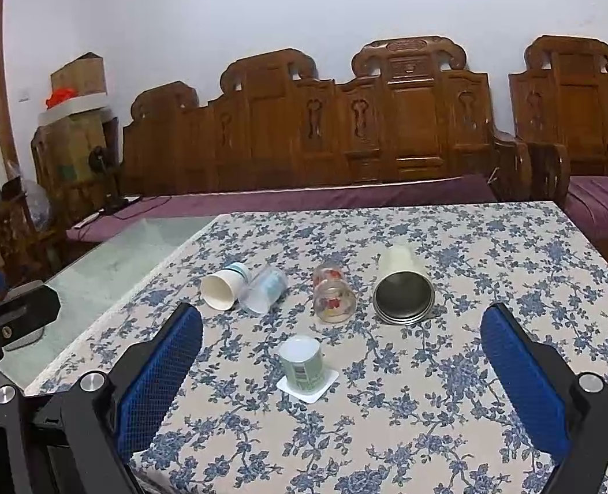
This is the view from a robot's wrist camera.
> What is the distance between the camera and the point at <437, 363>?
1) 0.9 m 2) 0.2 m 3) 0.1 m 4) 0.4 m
4
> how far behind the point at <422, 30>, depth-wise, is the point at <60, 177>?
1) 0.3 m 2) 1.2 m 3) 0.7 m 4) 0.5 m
4
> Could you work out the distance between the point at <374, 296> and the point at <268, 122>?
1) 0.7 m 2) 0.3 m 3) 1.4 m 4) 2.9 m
3
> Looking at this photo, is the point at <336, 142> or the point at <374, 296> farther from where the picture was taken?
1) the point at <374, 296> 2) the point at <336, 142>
2
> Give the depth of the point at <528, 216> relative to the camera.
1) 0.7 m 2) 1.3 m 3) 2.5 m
1
